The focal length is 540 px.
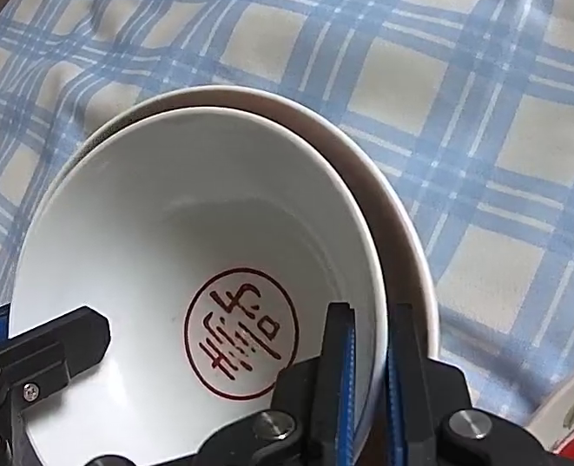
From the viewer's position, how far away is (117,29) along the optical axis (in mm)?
259

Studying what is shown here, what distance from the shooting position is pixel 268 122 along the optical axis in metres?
0.13

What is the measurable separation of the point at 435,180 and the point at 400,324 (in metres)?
0.08

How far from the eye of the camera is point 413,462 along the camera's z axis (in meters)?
0.07

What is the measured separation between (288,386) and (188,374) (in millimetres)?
79

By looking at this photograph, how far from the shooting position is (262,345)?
6.33 inches

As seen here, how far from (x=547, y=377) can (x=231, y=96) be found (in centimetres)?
12.5

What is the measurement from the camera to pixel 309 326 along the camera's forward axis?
0.505 feet

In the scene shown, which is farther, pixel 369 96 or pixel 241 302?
pixel 369 96

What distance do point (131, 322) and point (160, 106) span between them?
2.71 inches

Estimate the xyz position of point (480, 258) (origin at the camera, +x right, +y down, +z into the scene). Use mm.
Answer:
(60, 9, 161)

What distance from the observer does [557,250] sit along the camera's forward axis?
0.496 feet

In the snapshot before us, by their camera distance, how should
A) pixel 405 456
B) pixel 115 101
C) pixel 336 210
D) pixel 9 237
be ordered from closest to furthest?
pixel 405 456 < pixel 336 210 < pixel 115 101 < pixel 9 237

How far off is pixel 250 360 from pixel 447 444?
0.09m

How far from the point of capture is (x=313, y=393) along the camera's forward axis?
93 mm

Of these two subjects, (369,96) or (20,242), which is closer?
(369,96)

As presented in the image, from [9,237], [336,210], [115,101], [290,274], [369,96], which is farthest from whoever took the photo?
[9,237]

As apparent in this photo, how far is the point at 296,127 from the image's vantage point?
0.14 metres

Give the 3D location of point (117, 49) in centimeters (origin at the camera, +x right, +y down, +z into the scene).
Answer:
(-8.8, -8.9, 25.1)

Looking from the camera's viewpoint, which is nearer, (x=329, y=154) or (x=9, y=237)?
(x=329, y=154)

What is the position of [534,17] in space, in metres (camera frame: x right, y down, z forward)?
(0.088, -0.078, 0.168)

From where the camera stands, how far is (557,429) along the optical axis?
0.400ft

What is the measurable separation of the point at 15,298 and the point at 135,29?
0.16m
